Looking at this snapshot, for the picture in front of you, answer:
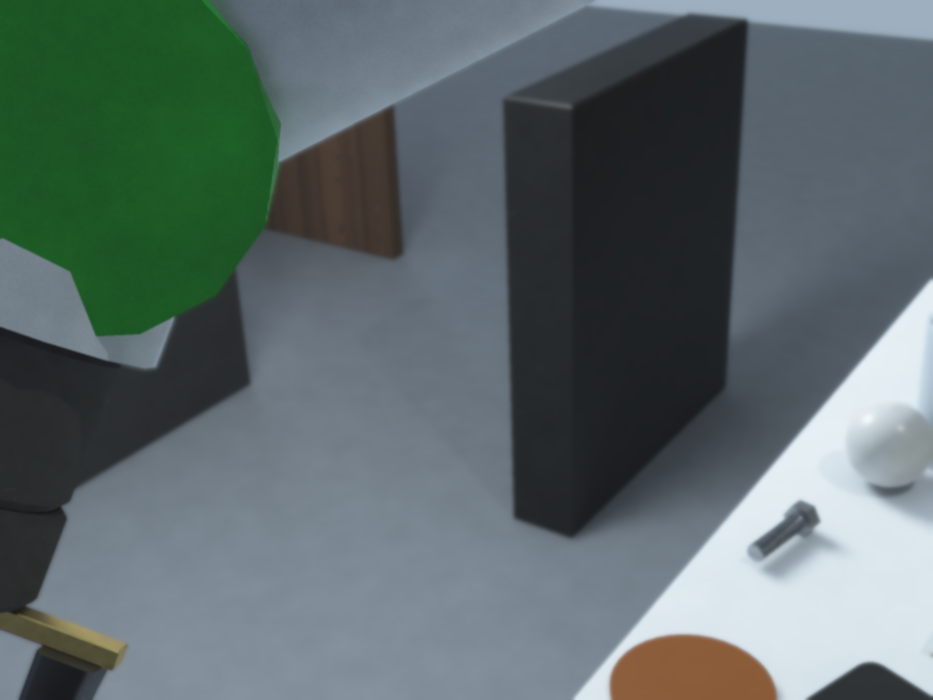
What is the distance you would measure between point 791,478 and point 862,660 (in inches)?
7.17

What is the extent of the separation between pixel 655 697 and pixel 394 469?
5.365 feet

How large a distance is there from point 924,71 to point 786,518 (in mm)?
4139

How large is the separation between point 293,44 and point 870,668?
50.9 centimetres

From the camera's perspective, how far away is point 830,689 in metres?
0.659

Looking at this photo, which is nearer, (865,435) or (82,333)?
(82,333)

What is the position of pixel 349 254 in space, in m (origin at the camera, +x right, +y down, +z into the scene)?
(-0.294, -0.240, 3.197)

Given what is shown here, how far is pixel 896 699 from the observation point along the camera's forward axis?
25.64 inches

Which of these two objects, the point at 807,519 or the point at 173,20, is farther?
the point at 807,519

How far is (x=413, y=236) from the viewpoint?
3287 mm

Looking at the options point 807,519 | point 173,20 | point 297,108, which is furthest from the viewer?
point 807,519

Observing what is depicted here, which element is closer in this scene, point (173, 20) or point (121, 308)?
point (173, 20)

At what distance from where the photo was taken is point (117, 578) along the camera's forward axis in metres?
2.023

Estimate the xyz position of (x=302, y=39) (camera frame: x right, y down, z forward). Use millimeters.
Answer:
(-39, -74, 302)

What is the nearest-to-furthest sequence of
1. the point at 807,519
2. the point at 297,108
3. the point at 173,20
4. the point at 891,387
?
1. the point at 173,20
2. the point at 297,108
3. the point at 807,519
4. the point at 891,387

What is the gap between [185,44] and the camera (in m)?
0.301

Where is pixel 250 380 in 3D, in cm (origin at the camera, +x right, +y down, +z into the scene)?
(-43.9, 6.2, 258.3)

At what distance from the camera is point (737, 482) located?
7.226 ft

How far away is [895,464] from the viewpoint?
80.9cm

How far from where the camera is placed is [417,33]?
30.2 centimetres

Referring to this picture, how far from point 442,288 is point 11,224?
8.769 feet

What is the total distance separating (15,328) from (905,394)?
768 mm

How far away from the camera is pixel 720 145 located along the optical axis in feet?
7.226
